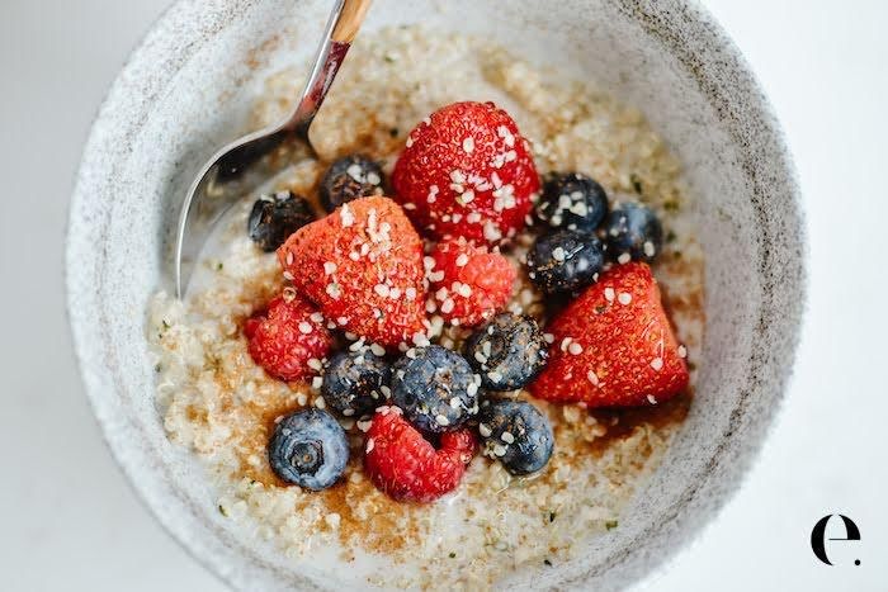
width (the red strawberry at (614, 345)) = 3 cm
